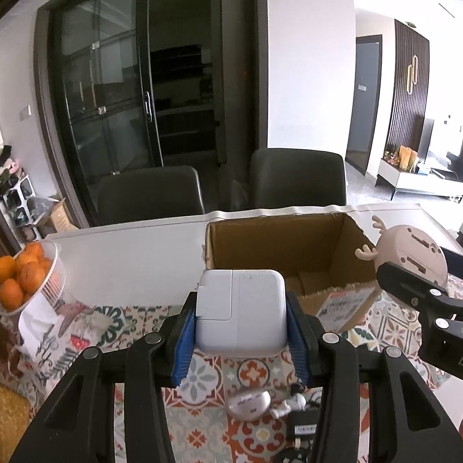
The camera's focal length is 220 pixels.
Give the pixel coordinates of a patterned cloth. Write "N/A" for anything that's not in the picture.
Answer: column 208, row 378
With the gripper opened to 18 millimetres, will the white power adapter fit between the fingers? Write "N/A" for anything that's not in the picture.
Answer: nope
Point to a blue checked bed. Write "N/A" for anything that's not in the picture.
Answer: N/A
